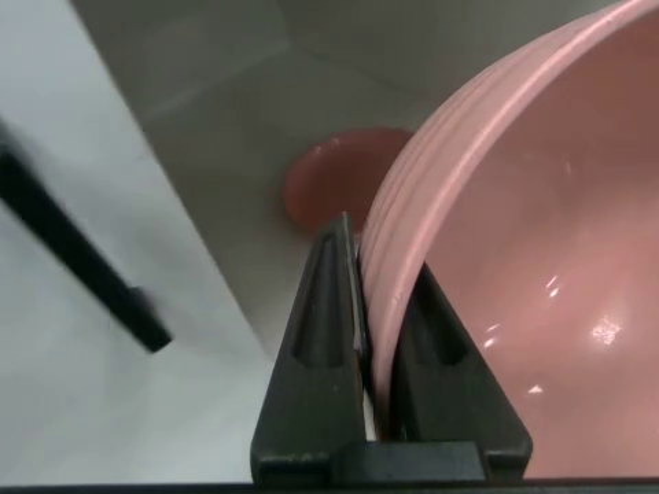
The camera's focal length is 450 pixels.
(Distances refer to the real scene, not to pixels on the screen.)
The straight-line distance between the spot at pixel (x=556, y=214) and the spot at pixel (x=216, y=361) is 7.1 inches.
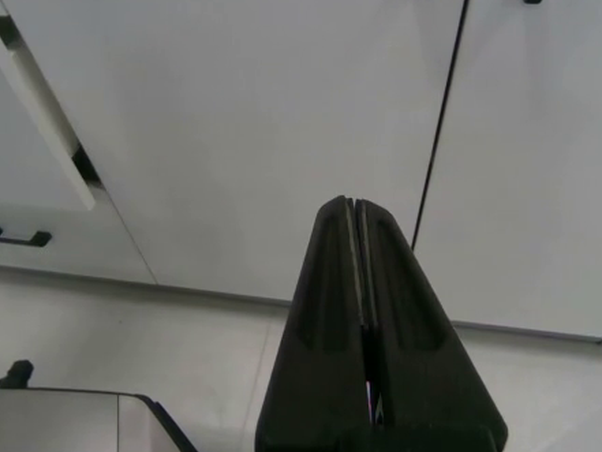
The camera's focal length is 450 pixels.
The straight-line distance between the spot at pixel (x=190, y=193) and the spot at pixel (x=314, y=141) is 7.1 inches.
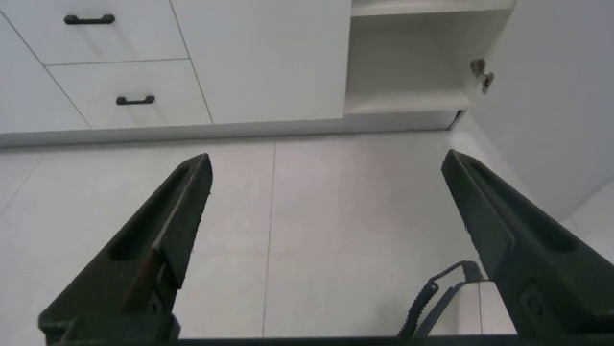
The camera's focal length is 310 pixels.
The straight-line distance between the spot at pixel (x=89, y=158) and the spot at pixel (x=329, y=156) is 30.5 inches.
